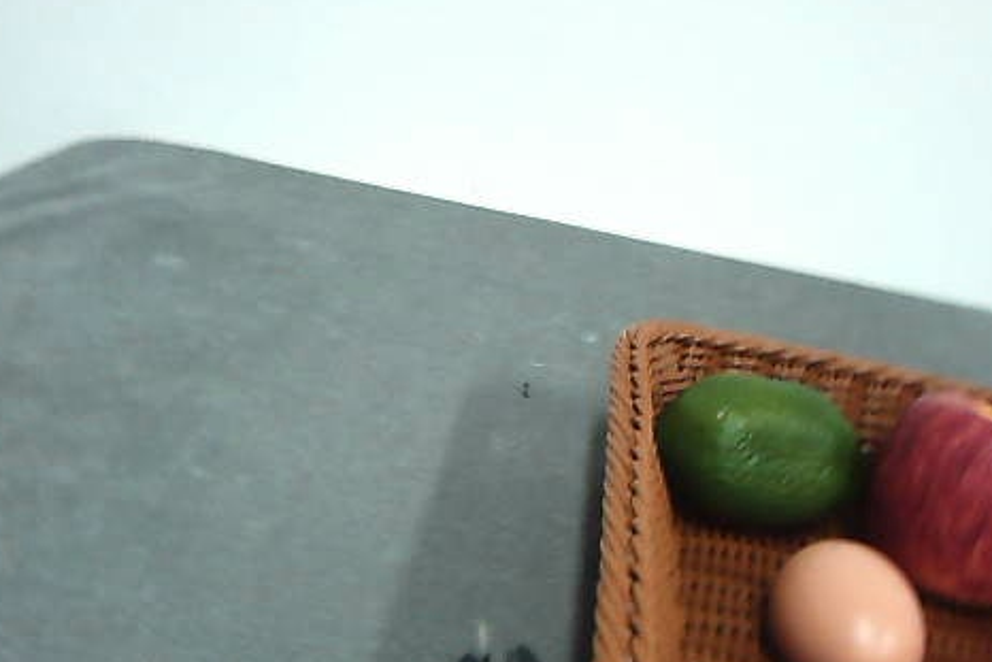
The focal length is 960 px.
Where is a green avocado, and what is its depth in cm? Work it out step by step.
Pixel: (761, 450)
Edges: (747, 522), (770, 379)
Apparent size = sqrt((770 - 747)^2 + (522 - 379)^2) = 145 px
Actual size ≈ 5.5 cm
Depth = focal length * actual size / apparent size = 960 * 5.5 / 145 = 36.4 cm
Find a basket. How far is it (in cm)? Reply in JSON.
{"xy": [684, 582], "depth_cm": 34.7}
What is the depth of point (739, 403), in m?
0.36
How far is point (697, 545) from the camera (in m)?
0.37
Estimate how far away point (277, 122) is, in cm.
71.8
